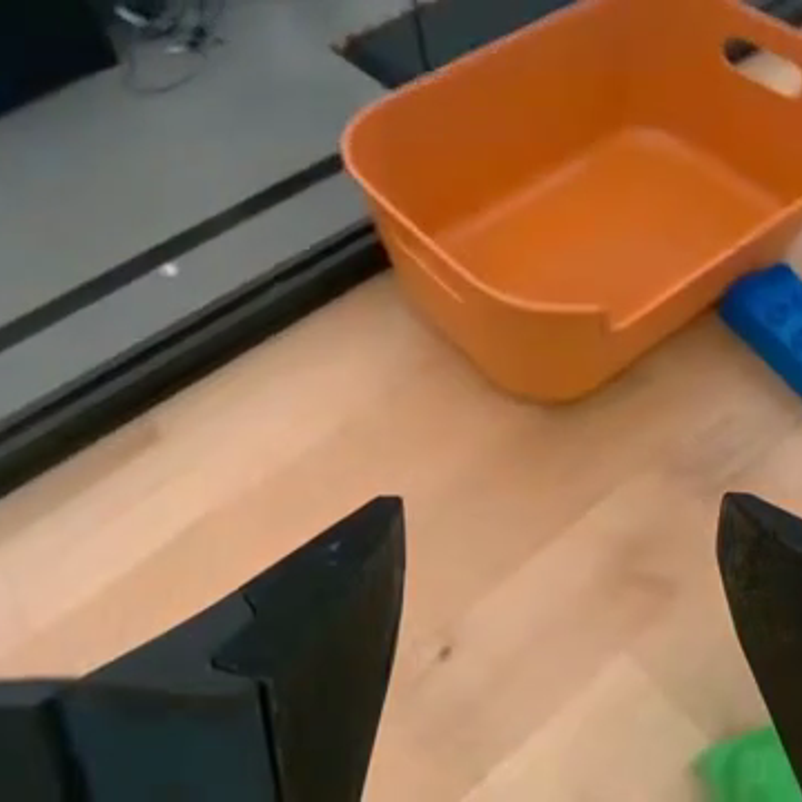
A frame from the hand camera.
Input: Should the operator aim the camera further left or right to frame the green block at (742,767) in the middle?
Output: right
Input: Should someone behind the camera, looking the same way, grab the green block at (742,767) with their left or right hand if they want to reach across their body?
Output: left
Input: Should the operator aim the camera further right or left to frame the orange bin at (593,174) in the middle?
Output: right
